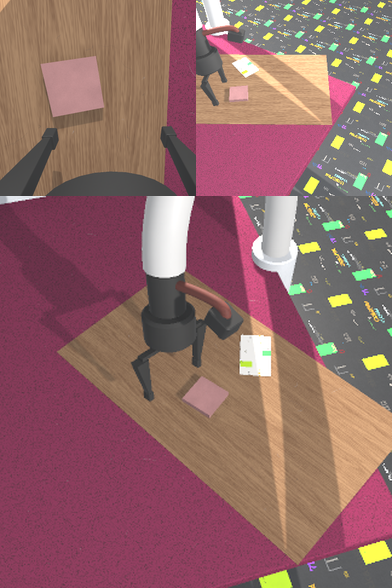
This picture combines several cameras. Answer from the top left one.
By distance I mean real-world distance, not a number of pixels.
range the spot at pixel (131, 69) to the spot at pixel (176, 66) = 2 in
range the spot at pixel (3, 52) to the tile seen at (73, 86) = 3 in
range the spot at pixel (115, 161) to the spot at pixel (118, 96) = 3 in
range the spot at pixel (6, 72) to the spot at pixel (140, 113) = 6 in
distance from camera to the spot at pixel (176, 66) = 8 in
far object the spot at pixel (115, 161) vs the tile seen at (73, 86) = the spot at pixel (115, 161)
